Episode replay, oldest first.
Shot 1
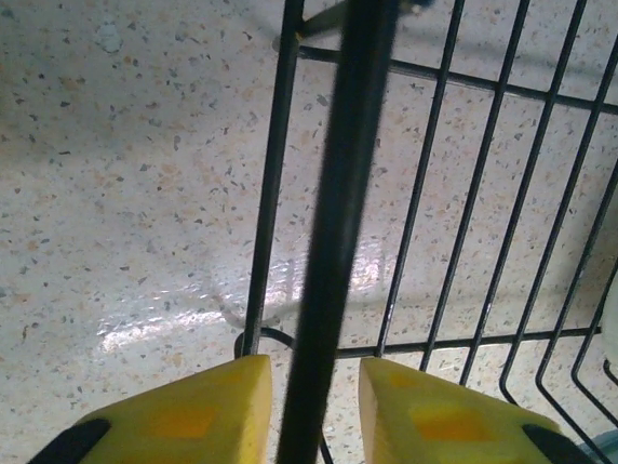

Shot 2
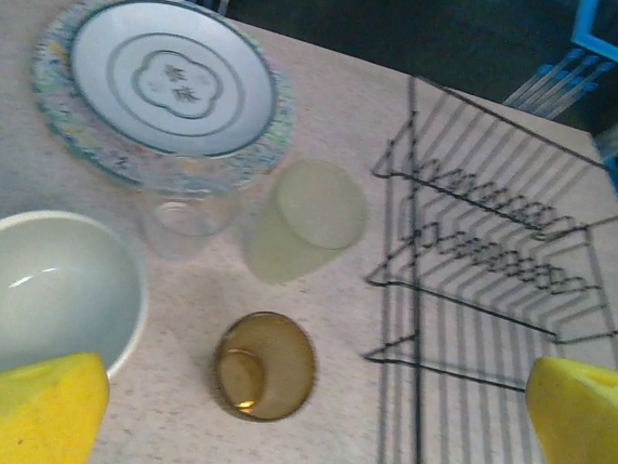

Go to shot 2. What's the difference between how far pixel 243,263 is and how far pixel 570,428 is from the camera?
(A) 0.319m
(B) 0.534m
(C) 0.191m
A
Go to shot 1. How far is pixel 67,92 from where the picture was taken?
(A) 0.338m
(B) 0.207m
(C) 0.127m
C
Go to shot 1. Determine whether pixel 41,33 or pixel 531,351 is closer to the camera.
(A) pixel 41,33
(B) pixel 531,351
A
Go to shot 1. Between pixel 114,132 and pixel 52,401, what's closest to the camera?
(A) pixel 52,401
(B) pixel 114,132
B
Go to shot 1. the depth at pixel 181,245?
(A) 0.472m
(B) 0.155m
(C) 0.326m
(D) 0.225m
B
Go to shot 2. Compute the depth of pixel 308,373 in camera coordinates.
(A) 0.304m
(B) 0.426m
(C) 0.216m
A
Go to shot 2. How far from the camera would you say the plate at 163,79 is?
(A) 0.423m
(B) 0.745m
A
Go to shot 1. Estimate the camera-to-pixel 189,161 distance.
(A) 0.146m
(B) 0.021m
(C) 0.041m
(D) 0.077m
A
